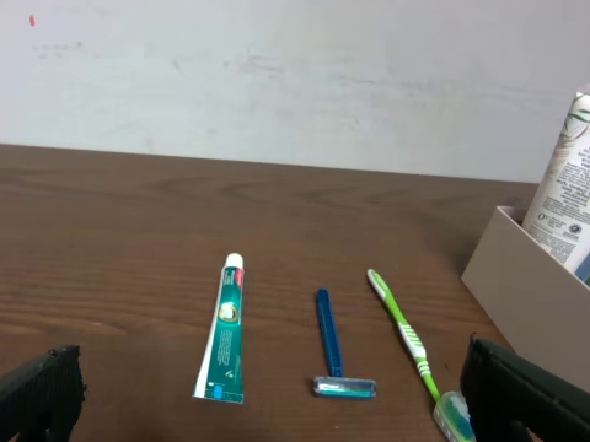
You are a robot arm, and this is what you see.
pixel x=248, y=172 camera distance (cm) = 58
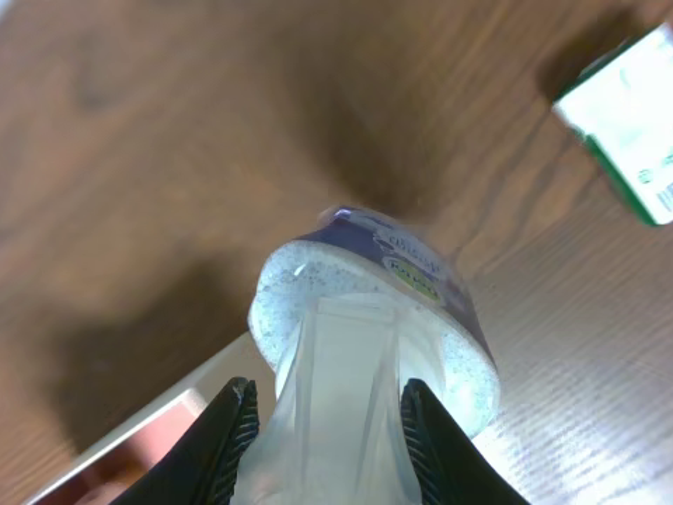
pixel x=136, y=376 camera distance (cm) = 33
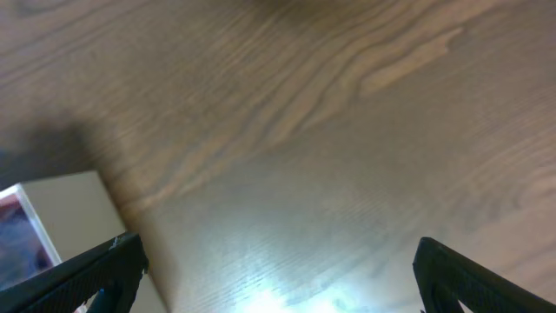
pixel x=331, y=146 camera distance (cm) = 30
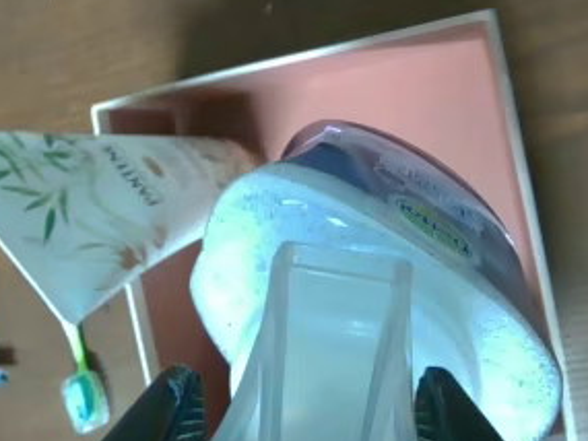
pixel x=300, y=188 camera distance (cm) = 13
